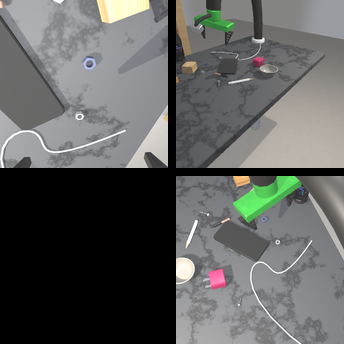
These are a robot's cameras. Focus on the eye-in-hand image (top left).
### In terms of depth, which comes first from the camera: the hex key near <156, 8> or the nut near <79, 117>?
The hex key.

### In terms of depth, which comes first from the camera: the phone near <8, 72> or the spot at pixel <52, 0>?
The spot at pixel <52, 0>.

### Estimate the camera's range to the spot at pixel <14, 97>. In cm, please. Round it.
18 centimetres.

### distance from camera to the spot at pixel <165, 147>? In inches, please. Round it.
73 inches.

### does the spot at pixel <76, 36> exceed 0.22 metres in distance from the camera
No.

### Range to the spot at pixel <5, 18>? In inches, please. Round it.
6 inches.

